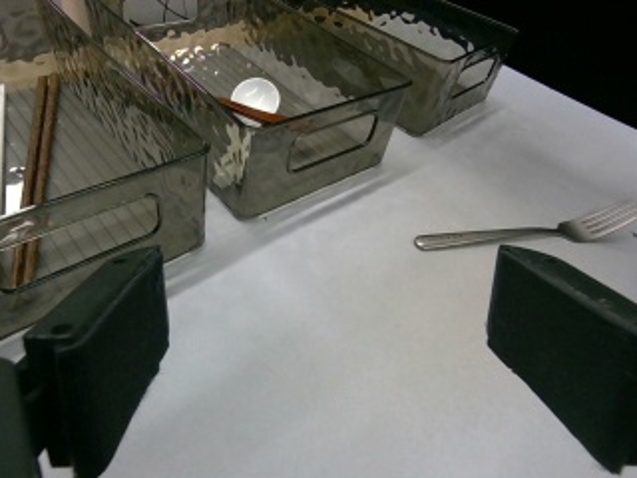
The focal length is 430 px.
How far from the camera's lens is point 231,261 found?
27.6 cm

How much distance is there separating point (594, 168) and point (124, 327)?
491mm

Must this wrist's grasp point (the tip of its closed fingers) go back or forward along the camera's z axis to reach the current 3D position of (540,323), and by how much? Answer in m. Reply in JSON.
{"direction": "back", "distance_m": 0.032}

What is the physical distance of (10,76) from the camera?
35.9 centimetres

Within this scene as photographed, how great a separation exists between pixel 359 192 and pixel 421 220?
0.05m

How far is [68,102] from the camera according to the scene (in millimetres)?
358

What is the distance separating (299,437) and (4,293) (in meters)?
0.15

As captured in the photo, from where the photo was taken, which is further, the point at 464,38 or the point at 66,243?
the point at 464,38

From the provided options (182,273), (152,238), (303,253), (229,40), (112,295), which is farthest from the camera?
(229,40)

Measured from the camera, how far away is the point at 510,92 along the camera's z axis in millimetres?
539

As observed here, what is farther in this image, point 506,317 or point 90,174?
point 90,174

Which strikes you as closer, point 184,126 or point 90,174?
point 184,126

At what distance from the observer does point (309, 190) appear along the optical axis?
1.074 ft

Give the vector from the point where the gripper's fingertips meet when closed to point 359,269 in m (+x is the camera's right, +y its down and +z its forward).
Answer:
(0.024, 0.013, 0.179)

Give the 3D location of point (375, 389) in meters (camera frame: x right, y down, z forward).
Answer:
(0.030, 0.081, 0.235)

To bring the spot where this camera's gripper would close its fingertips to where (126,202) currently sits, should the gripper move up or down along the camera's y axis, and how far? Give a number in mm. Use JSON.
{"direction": "up", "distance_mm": 26}

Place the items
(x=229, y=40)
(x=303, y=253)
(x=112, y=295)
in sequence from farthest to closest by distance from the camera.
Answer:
(x=229, y=40), (x=303, y=253), (x=112, y=295)

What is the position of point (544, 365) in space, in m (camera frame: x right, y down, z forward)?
(0.042, 0.023, 0.082)

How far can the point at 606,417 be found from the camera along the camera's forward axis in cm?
7.1

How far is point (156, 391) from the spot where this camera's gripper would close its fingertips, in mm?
145

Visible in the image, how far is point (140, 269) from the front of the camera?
0.271ft

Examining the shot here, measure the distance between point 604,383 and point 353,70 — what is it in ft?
1.13

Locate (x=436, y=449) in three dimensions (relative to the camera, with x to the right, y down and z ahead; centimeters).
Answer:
(5.9, 10.6, 21.9)

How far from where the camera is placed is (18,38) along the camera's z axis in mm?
348

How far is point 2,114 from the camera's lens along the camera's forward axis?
1.078 ft

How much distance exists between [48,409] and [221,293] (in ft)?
0.65

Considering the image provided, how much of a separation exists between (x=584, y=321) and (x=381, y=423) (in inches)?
6.70
